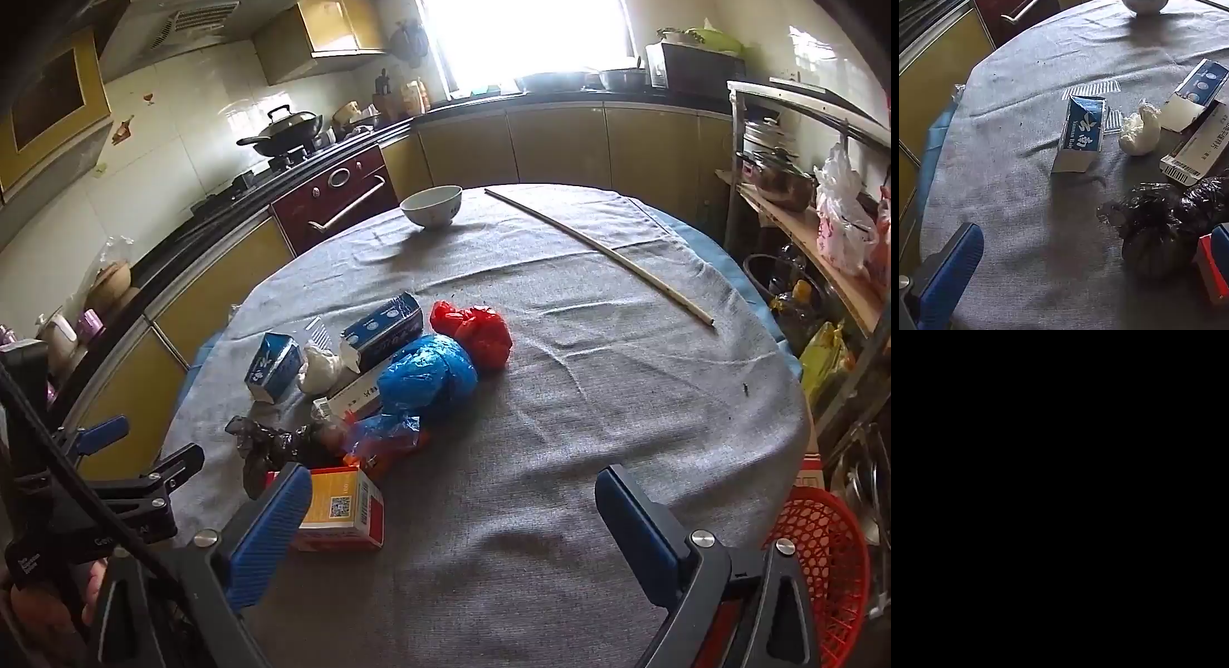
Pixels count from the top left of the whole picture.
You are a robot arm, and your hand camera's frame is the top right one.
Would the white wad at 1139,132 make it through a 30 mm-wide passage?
no
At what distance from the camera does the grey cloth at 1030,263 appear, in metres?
Maybe 0.239 m.
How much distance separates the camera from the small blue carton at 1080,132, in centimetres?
About 26.6 cm.
